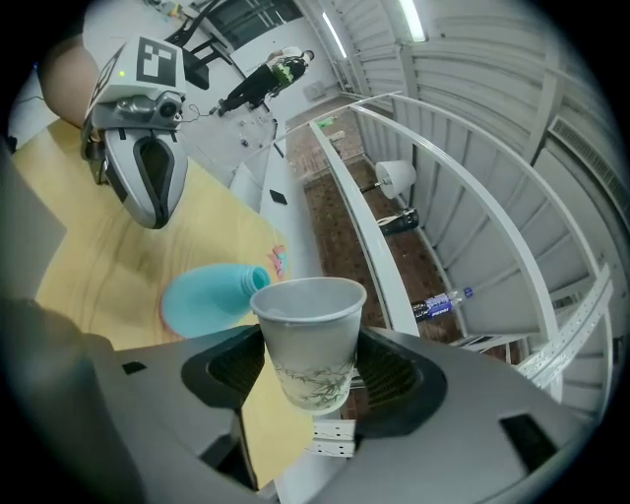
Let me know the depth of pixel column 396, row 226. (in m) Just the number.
0.511

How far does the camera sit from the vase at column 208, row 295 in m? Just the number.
0.107

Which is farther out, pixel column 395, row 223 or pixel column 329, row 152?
pixel column 329, row 152

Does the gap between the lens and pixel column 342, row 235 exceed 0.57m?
Yep

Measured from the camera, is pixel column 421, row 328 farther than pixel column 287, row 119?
Nope

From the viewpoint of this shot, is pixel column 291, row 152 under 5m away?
Yep

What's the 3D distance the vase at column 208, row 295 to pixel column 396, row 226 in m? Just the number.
0.587

